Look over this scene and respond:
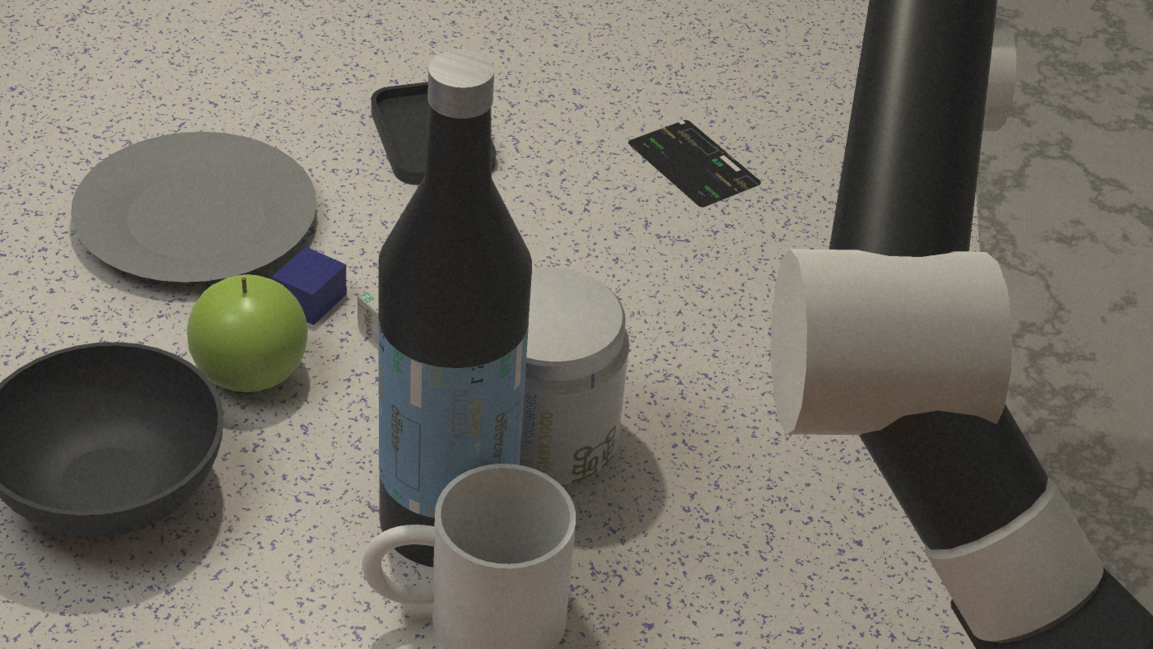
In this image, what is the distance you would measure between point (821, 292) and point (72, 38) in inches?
35.42

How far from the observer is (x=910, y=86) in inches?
27.32

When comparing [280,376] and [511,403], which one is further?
[280,376]

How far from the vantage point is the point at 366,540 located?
1.047 m

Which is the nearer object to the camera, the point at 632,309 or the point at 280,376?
the point at 280,376

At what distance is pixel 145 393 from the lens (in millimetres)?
1089

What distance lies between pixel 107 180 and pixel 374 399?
0.261 m

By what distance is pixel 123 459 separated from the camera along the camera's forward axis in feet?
3.524

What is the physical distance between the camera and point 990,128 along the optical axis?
1.073 meters

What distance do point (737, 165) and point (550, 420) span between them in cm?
34.9

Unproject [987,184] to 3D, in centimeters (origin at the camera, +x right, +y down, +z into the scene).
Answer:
(52.8, -18.0, 244.0)

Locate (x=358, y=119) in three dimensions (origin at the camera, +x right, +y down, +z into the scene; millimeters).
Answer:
(-153, -144, 1336)

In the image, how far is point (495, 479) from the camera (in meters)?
0.989

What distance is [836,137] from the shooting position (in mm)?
1358

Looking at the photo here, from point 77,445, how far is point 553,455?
10.64 inches

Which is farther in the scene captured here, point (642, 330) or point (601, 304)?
point (642, 330)

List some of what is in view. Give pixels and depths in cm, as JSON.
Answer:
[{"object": "plate", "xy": [193, 207], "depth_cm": 124.6}, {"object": "card", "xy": [694, 163], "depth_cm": 132.2}]

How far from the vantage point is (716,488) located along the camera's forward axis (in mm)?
1093
